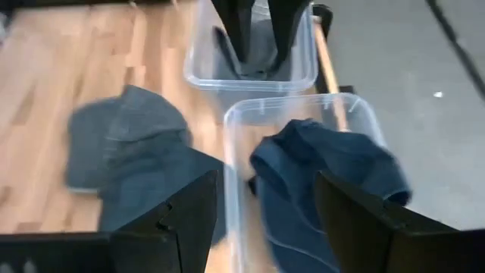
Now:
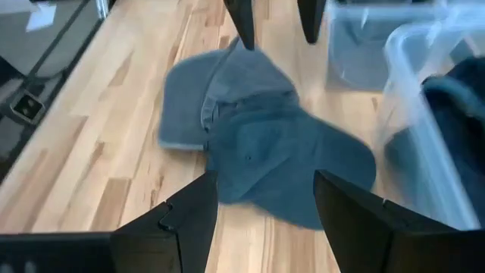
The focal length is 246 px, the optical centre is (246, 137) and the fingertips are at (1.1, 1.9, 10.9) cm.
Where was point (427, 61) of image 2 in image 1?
[266, 122]
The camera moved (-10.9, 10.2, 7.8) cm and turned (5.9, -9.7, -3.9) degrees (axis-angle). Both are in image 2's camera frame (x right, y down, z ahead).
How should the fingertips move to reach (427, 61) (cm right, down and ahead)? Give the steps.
Same point in image 1: (266, 122)
Lens distortion: small
Without the rotation = (266, 122) rotated by (-5.9, 9.7, 3.9) degrees = (309, 150)
Shift in x = 309 - 427 = -118 px
Pixels from centre = 309 - 246 = 63 px
Depth = (focal length * move right - pixels from centre * move ahead) / shift = (246 * (-10.9) - 63 * 7.8) / (-118) = (-2681.4 - 491.4) / (-118) = -3172.8 / (-118) = 26.9 cm
Right of the camera ≈ 20.1 cm
Down from the camera ≈ -8.4 cm
Offset = (right, down, depth) - fingertips = (20.1, -8.4, 26.9) - (1.1, 1.9, 10.9) = (19.0, -10.3, 16.0) cm
Would closing now pinch that exact spot? no
